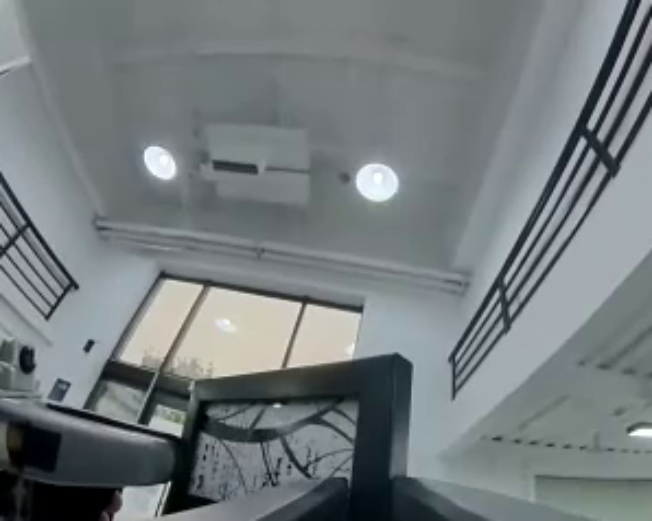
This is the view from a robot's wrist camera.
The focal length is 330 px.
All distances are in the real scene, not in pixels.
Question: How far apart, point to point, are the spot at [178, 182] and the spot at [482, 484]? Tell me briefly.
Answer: I get 5.73 m.

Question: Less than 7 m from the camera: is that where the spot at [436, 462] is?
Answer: yep

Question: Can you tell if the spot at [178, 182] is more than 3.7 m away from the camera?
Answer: yep

